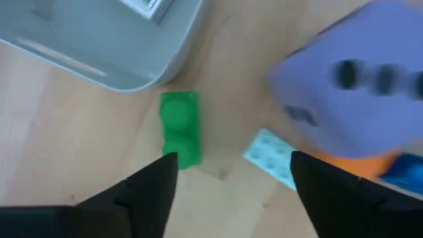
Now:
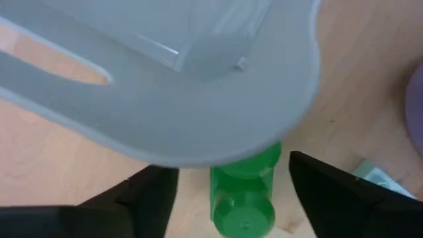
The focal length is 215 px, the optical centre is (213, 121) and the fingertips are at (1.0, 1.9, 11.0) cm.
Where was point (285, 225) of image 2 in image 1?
[219, 175]
